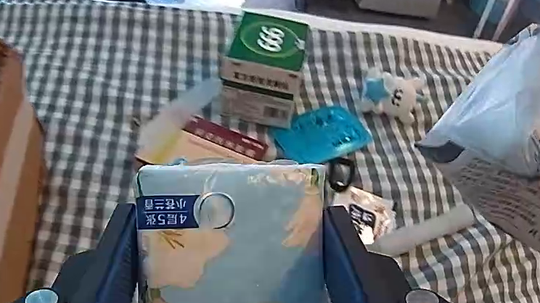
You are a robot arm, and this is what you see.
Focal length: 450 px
Q1. The cardboard box located at (x=260, y=72) stays put; if you carried the checkered cloth located at (x=103, y=66) there, would you move it right or left across the image?
A: left
B: right
A1. B

Q2. Does the cardboard box located at (x=260, y=72) have a width below 200 millimeters?
A: Yes
B: No
A2. A

